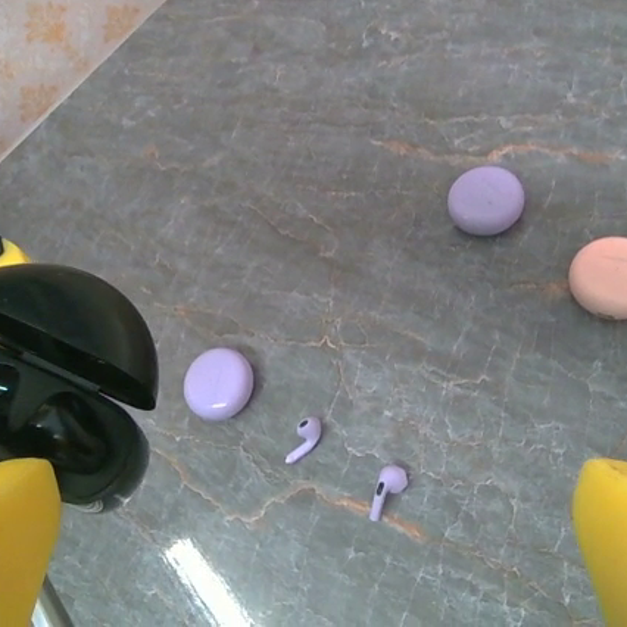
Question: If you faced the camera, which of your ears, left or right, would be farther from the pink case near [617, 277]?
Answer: right

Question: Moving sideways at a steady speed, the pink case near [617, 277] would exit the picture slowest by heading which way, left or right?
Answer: left

